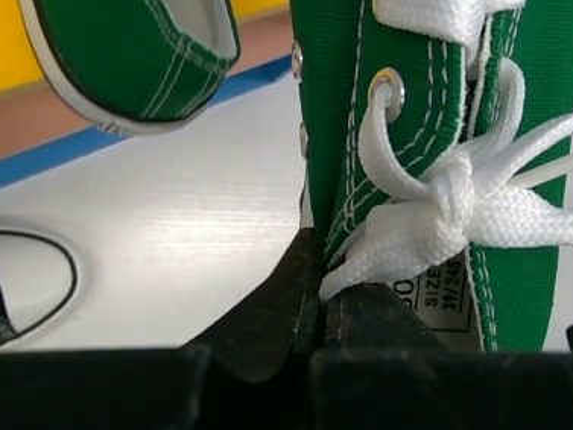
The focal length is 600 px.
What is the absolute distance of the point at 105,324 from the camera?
49.3cm

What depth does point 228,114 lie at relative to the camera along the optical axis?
1.799ft

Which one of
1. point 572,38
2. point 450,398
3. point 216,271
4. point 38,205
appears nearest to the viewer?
point 450,398

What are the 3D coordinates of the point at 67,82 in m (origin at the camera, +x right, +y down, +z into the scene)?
(-0.073, -0.045, 0.207)

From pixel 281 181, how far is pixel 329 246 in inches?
17.51

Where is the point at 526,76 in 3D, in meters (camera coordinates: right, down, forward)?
(0.049, -0.028, 0.115)

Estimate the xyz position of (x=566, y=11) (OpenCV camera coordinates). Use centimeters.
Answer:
(5.8, -4.2, 11.5)

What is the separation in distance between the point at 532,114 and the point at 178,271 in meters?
0.430

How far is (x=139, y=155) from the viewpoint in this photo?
51.4 centimetres

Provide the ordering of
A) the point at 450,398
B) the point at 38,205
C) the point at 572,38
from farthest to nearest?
the point at 38,205
the point at 572,38
the point at 450,398

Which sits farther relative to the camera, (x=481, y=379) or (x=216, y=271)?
(x=216, y=271)

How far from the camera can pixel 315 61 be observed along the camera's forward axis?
11.5 centimetres

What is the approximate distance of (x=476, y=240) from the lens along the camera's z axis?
95mm

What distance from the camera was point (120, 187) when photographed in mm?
507

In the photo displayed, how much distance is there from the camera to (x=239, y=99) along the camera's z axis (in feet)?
1.816

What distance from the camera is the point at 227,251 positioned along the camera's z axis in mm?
537

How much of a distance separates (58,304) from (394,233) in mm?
393

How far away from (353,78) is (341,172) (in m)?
0.019

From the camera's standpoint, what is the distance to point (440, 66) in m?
0.098

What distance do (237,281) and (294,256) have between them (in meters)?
0.419

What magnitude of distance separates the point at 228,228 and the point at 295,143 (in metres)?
0.105

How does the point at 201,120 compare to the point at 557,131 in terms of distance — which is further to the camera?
the point at 201,120

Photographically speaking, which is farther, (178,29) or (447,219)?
(178,29)
